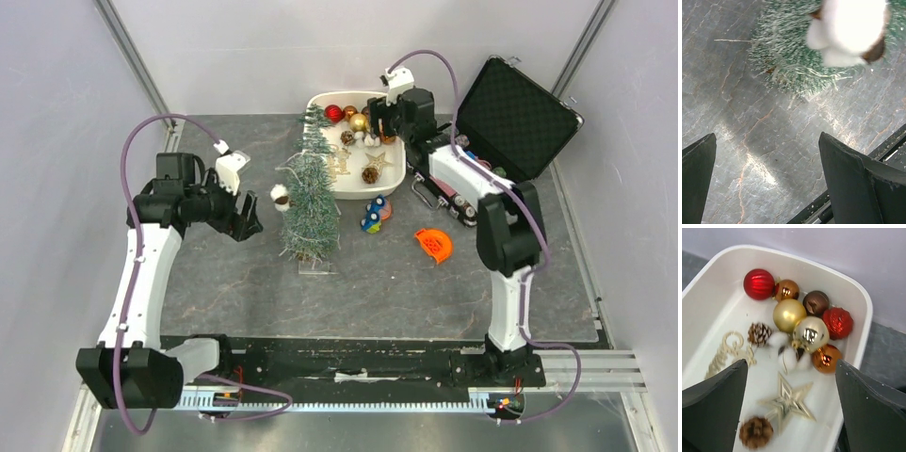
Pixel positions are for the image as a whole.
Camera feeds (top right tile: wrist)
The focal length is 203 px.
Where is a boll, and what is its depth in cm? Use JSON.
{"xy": [849, 28], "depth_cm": 8.7}
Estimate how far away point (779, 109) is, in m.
0.355
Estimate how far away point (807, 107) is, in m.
0.361
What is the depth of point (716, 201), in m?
0.351
